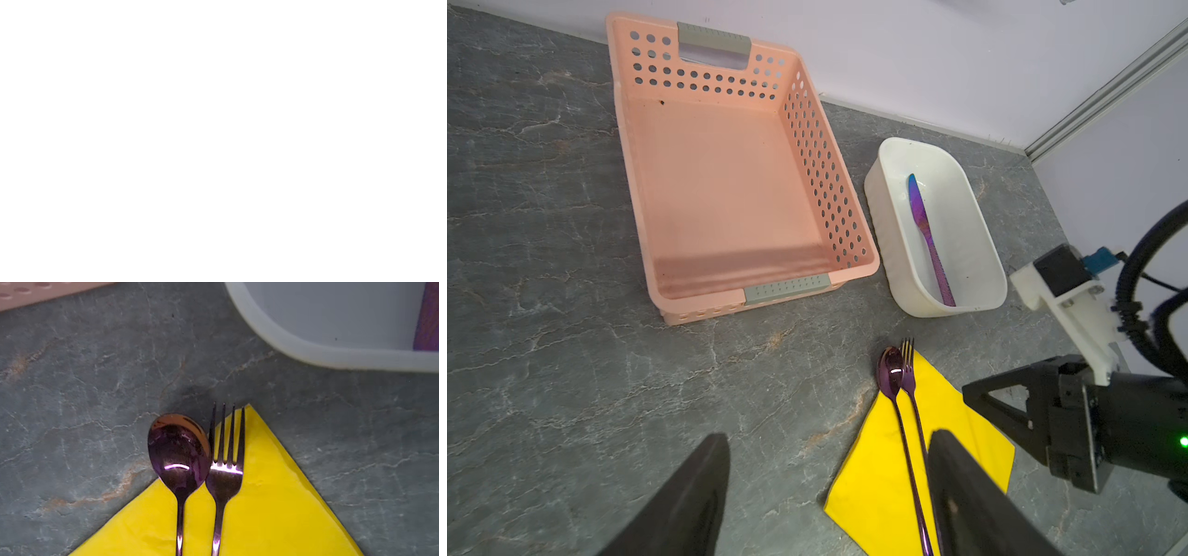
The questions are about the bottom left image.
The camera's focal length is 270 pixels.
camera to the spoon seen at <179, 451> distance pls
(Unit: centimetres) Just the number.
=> 15.5
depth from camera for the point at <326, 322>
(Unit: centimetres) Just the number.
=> 16.5
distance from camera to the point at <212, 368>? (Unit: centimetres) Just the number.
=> 17.4
